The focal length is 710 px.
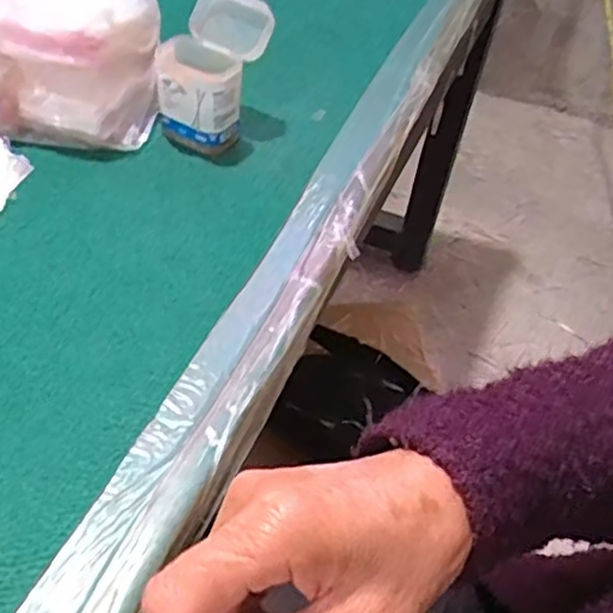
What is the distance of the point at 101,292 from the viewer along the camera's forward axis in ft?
1.551

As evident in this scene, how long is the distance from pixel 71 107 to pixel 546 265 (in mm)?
1108

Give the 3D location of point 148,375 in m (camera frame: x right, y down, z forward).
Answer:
(-0.097, 0.042, 0.429)

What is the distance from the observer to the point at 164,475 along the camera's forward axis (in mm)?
382

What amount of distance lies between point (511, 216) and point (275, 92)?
103.1cm

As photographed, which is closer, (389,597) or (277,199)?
(389,597)

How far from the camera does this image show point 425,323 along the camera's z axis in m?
1.321

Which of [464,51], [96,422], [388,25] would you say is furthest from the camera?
[464,51]

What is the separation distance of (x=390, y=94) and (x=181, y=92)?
237 millimetres

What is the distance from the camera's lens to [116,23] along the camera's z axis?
1.835 feet

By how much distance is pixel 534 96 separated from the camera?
77.51 inches

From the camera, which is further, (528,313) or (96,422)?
(528,313)

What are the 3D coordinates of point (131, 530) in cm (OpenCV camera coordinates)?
(-9.0, 11.6, 35.7)

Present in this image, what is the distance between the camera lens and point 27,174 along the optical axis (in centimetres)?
55.0

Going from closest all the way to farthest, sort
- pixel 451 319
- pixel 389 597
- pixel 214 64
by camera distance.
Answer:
pixel 389 597 < pixel 214 64 < pixel 451 319

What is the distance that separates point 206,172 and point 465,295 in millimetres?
916

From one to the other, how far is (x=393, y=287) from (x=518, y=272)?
10.58 inches

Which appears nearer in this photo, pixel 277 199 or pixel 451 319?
pixel 277 199

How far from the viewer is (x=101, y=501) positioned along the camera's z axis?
1.199ft

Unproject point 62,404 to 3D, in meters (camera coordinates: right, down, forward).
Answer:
(-0.143, 0.057, 0.405)

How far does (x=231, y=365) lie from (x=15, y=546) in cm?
16.2

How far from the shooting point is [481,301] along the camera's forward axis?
139.1cm

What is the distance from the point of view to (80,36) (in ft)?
1.773
